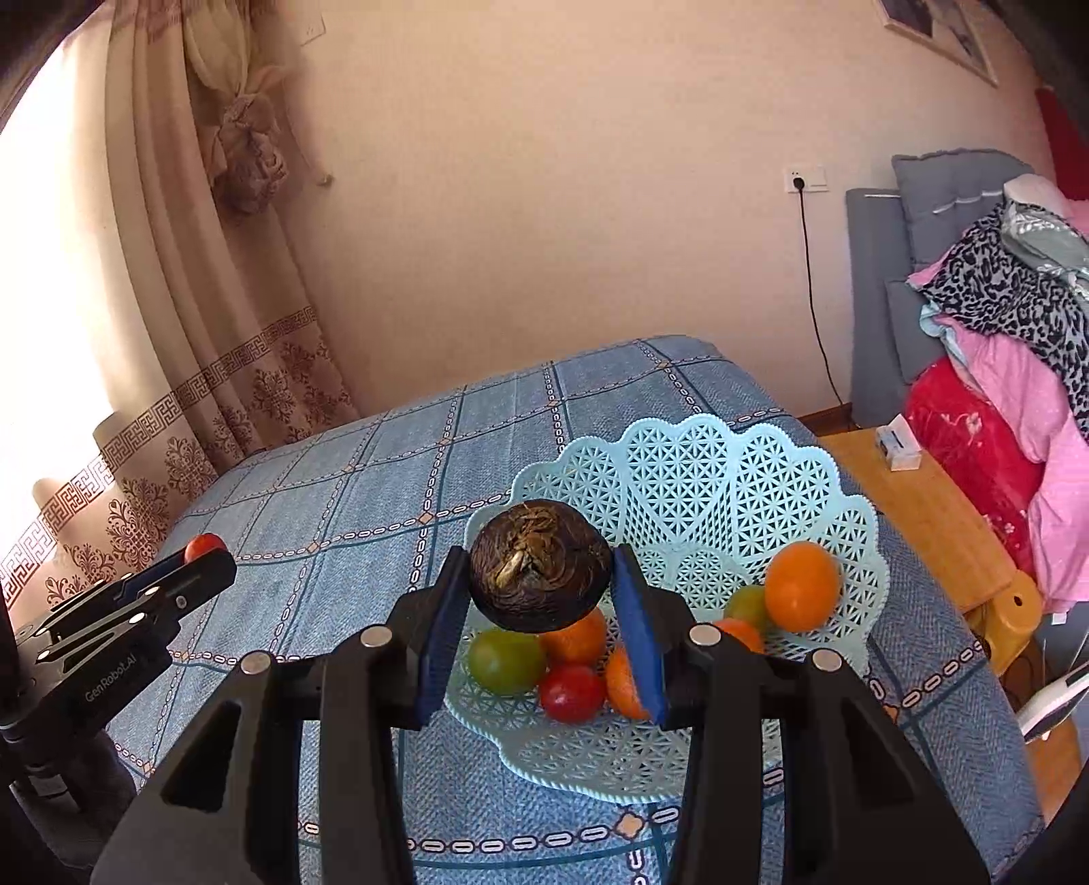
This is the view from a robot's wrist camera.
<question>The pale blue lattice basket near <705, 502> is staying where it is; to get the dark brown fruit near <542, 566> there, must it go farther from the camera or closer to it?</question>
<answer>Farther</answer>
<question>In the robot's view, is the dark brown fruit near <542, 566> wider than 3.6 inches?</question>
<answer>No</answer>
